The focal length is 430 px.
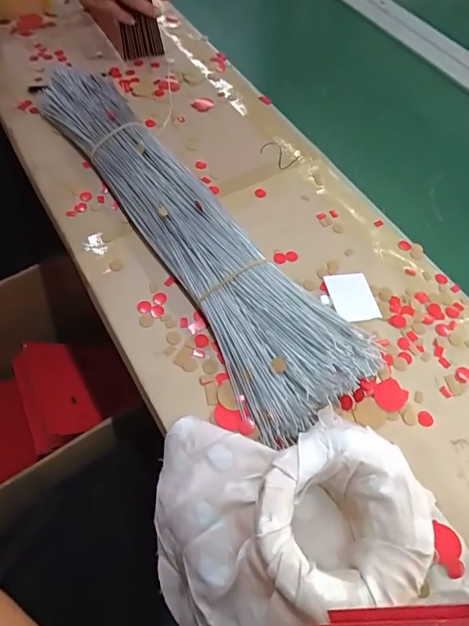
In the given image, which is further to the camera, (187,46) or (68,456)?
(187,46)

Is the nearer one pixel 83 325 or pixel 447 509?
pixel 447 509

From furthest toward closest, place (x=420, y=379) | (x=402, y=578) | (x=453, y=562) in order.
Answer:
(x=420, y=379), (x=453, y=562), (x=402, y=578)

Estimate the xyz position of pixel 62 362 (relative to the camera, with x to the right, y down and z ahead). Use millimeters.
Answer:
(-342, 98, 850)

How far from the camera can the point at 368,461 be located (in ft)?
0.97

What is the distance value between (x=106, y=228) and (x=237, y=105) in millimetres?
288

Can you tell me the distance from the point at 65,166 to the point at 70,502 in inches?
16.08

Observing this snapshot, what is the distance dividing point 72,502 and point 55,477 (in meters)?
0.07

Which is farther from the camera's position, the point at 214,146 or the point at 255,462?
the point at 214,146

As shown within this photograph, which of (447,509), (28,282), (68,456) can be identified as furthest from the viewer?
(28,282)

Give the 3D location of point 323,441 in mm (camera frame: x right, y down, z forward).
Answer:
(64, 92, 308)

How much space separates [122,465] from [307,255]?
1.189 feet

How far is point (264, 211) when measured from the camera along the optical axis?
19.90 inches

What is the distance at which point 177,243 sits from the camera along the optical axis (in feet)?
1.44

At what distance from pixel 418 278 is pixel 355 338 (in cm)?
14.2

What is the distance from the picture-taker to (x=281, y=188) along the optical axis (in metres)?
0.52

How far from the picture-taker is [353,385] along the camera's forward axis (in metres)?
0.38

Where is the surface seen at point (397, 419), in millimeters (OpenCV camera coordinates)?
(146, 95, 384)

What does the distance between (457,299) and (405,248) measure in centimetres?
7.9

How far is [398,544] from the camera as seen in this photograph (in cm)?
27.8

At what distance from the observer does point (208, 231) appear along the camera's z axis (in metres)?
0.44

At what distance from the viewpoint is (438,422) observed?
38.5cm

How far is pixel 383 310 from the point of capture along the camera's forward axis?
442 mm
